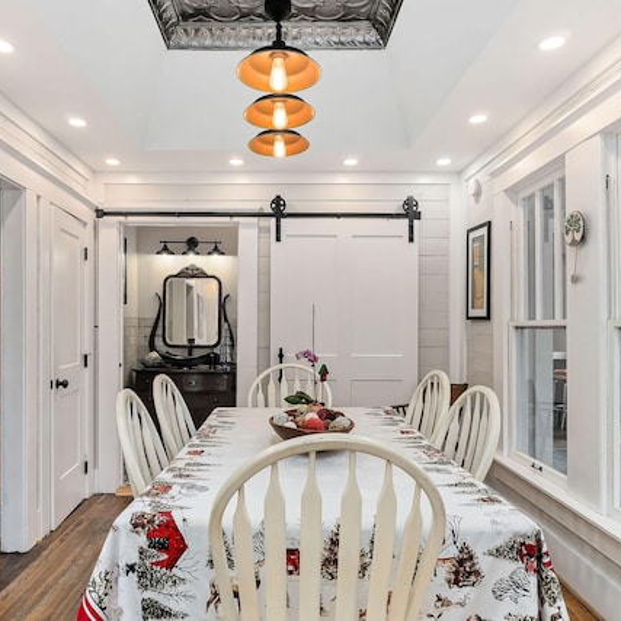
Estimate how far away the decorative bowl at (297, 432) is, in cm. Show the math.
Endpoints: (268, 423), (353, 427)
True span: about 32.3 cm
Span in the image = sqrt((353 - 268)^2 + (427 - 423)^2) = 85 px
Focal length: about 530 px
Distance from the camera = focal length * true span / span in the image = 530 * 32.3 / 85 = 201.4 cm
